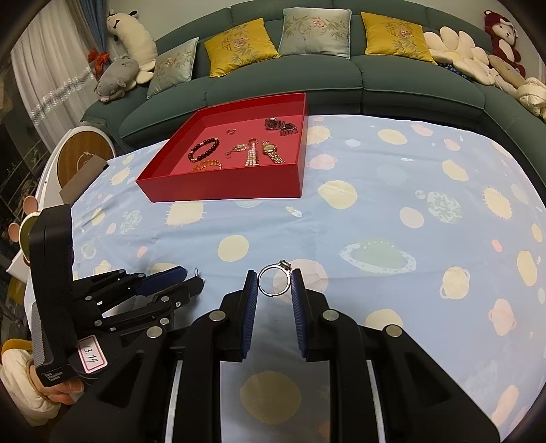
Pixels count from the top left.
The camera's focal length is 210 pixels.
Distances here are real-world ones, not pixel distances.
Q1. Any idea how far pixel x=448, y=168 is from pixel x=344, y=265? A rough figure will do.
A1. Close to 228 mm.

Q2. From the camera, how far is pixel x=344, y=265? A rough figure will do.
A2. Maybe 179 mm.

Q3. Of pixel x=296, y=204 and pixel x=286, y=334, which is a longer way from the camera?
A3. pixel x=296, y=204

Q4. How far back from the lens is pixel x=449, y=193? A rough figure will do.
A4. It's 197 mm away.

Q5. Does pixel x=377, y=168 lie farther from the camera than pixel x=219, y=77? True or false?
A5. false

